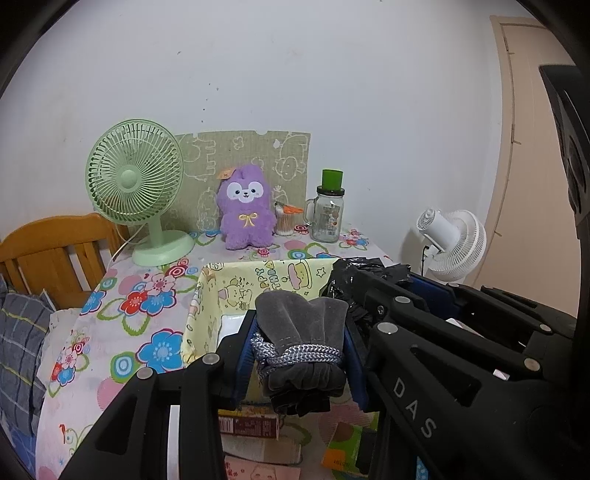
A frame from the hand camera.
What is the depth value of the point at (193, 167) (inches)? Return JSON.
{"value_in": 21.1}
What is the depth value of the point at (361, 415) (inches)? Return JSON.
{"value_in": 8.1}
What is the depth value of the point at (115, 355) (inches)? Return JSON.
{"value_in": 9.0}
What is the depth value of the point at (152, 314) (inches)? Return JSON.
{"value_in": 12.5}
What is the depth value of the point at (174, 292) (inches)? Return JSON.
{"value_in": 14.8}
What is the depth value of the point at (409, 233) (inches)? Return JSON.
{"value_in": 33.5}
